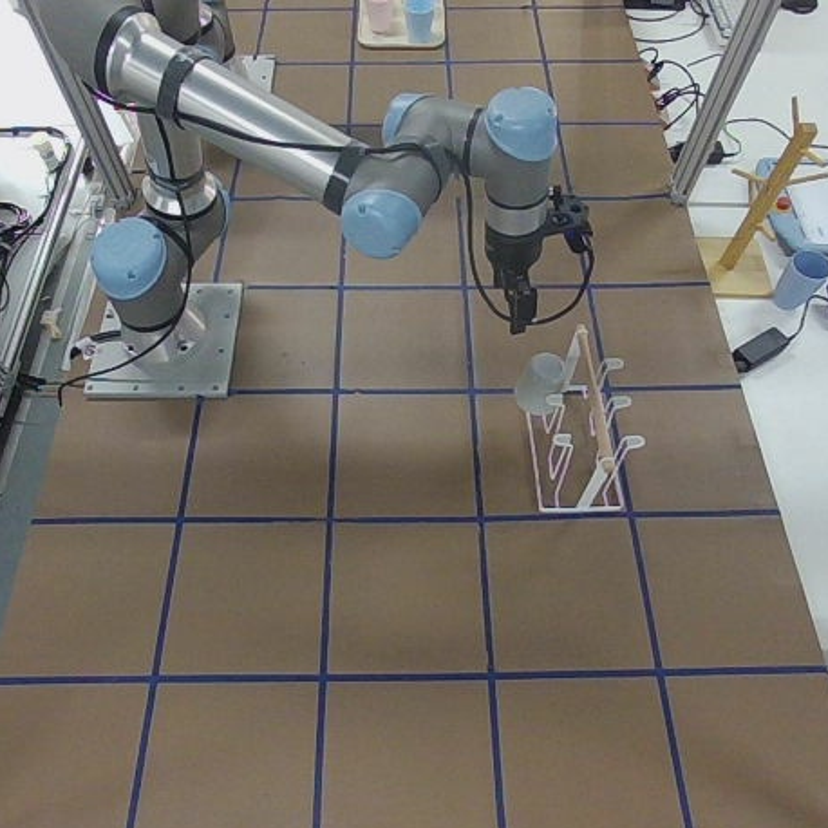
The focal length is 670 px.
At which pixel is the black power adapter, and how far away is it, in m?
(772, 340), 1.296 m
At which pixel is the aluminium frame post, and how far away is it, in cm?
(731, 84), 117.4 cm
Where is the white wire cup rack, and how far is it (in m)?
(577, 452), 1.116 m
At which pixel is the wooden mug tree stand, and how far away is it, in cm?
(740, 264), 139.9 cm
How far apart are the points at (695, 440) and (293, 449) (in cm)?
67.6
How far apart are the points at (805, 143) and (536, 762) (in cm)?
109.0
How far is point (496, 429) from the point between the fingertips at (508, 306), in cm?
24.7
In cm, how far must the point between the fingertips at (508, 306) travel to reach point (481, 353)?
24.8
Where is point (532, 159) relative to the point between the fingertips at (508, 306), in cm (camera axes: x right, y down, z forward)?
-1.7, -11.2, -25.8
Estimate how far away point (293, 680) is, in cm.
94.3
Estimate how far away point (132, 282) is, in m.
1.025
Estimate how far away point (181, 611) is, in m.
0.992
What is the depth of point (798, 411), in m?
1.243
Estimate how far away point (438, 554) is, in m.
1.033
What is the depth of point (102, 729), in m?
0.913
